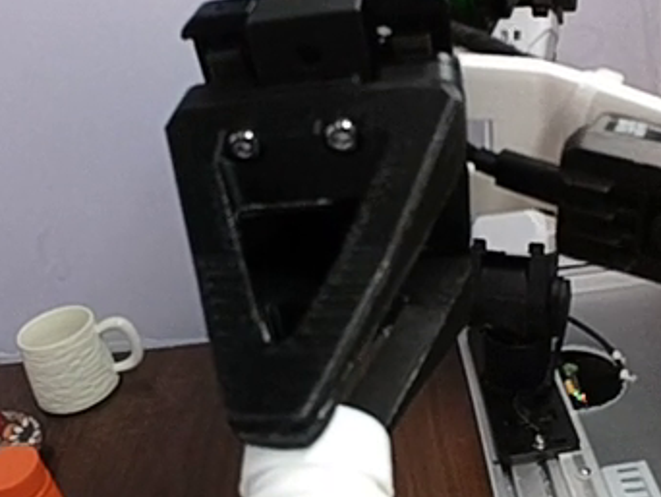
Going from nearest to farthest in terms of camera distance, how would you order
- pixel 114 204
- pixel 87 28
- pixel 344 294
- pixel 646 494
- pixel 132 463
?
pixel 344 294, pixel 646 494, pixel 132 463, pixel 87 28, pixel 114 204

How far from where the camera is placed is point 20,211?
0.756 m

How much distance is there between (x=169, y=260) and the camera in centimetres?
77.1

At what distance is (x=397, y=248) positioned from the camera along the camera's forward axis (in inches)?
4.56

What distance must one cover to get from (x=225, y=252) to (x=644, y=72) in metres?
0.684

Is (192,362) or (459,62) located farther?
(192,362)

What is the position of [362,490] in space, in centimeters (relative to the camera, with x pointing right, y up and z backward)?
(0.5, -3.6, -9.2)

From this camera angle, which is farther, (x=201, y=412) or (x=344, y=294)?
(x=201, y=412)

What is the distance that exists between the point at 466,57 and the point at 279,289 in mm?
76

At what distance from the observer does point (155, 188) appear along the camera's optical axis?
0.737m

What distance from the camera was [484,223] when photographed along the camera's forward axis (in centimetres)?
49.8

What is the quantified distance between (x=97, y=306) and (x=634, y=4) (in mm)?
740

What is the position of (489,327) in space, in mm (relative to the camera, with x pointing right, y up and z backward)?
(133, -65, -528)

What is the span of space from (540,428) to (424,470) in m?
0.105

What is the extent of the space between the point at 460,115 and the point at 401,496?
1.369ft

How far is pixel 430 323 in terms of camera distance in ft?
0.483

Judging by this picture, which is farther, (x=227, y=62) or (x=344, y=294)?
(x=227, y=62)

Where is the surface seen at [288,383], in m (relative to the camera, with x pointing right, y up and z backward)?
(-0.007, -0.022, -0.102)

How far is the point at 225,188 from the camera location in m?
0.135

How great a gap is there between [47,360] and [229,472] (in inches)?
9.23

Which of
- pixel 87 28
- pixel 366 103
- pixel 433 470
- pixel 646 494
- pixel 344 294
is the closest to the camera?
pixel 344 294

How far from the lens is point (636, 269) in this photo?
150 mm

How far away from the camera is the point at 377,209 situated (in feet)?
0.394
